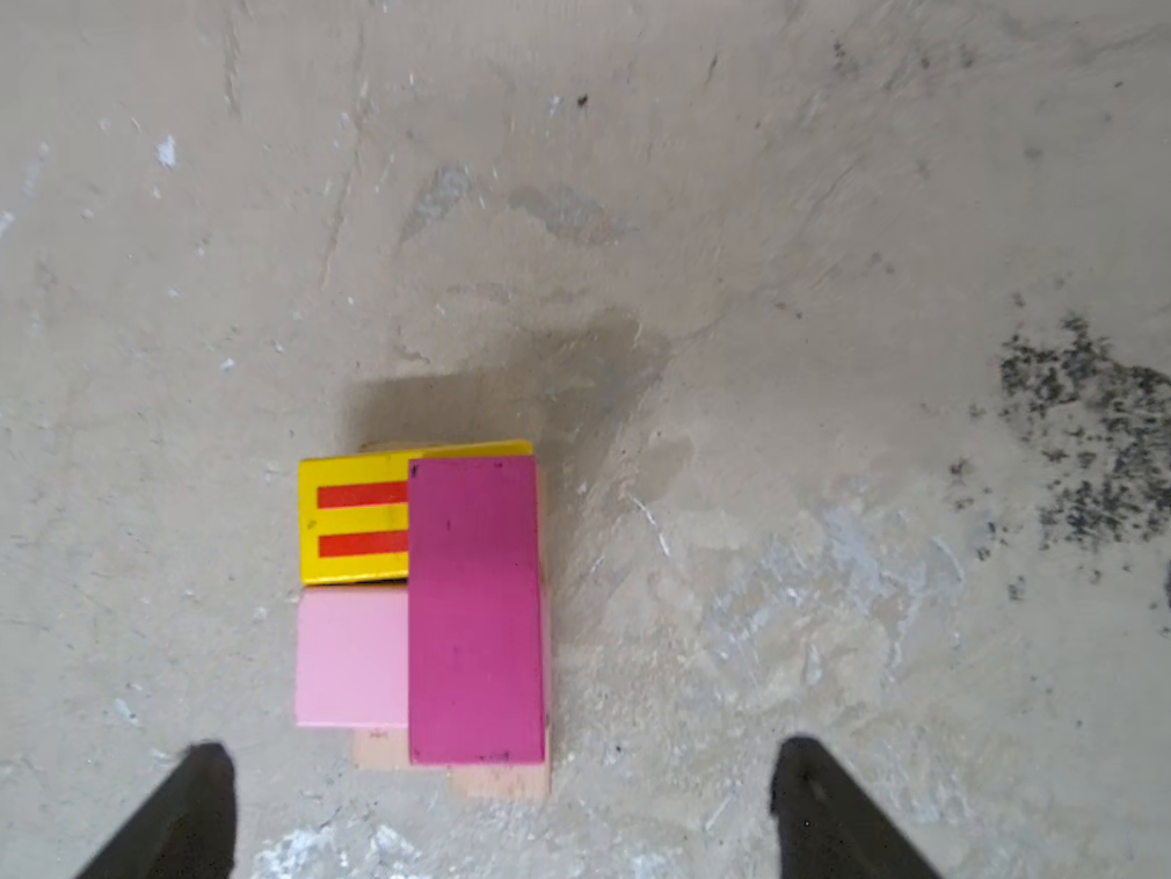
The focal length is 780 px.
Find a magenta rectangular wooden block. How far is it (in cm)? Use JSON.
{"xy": [474, 500], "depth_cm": 17.3}
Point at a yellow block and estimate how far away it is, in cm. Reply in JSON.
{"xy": [351, 471], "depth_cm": 19.1}
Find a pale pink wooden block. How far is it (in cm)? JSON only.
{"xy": [351, 649], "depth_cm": 18.3}
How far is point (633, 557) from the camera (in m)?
0.211
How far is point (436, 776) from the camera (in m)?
0.205
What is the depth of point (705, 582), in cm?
20.9
